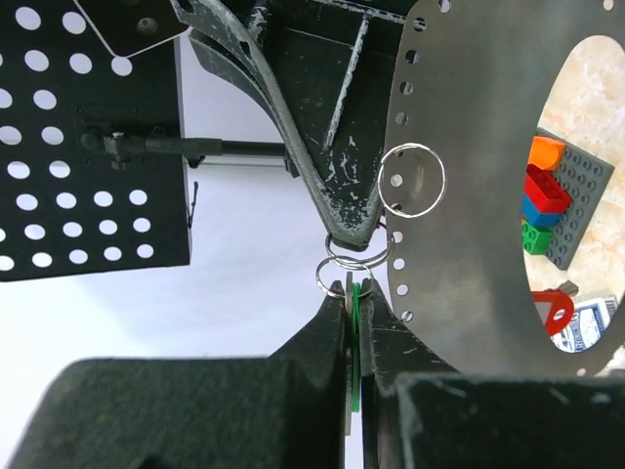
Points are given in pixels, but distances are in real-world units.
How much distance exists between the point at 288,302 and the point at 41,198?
0.437 metres

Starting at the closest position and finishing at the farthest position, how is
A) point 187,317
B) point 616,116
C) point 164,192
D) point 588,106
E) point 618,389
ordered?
point 618,389, point 616,116, point 588,106, point 164,192, point 187,317

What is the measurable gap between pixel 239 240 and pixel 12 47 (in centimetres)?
48.6

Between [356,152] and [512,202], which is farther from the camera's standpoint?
[512,202]

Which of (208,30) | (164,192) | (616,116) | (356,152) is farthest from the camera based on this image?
(164,192)

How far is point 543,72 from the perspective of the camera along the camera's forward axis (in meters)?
0.161

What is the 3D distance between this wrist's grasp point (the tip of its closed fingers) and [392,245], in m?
0.020

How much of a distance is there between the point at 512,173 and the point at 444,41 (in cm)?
6.1

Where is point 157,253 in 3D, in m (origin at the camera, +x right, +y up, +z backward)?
(-0.229, -0.028, -0.658)

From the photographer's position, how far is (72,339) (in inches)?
29.80

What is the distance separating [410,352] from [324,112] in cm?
9.5

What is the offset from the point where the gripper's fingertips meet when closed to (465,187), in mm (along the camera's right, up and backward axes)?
(44, 38, -11)

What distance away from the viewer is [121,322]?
2.561 ft

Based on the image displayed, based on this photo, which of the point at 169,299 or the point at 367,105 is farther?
the point at 169,299

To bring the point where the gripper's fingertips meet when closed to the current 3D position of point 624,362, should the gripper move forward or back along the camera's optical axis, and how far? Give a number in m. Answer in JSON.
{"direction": "forward", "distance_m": 0.228}

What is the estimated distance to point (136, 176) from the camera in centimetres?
59.4

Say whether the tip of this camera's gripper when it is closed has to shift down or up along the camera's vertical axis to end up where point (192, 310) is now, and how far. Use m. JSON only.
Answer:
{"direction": "down", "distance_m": 0.121}

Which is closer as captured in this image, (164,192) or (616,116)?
(616,116)

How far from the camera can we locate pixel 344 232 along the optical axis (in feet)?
0.453

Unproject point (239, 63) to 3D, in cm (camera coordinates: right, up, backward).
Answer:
(-2.9, 6.9, -17.5)

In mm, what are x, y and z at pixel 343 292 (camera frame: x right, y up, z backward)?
(10, -18, -128)

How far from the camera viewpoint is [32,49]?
50.6 cm

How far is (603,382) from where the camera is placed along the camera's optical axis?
0.031 meters

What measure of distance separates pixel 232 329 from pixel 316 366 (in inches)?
29.67

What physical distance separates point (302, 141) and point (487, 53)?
7.8 centimetres

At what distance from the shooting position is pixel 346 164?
143 millimetres

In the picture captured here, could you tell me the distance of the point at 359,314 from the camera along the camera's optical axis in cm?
11.0
